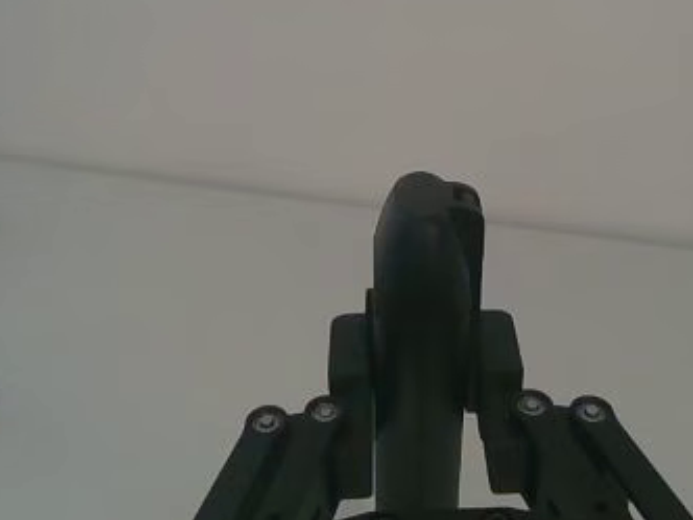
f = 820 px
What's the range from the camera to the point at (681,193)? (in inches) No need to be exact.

21 inches

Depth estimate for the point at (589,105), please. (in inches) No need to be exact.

20 inches

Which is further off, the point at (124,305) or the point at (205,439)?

the point at (124,305)

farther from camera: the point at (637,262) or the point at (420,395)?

the point at (637,262)

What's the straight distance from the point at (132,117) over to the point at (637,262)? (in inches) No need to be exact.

15 inches

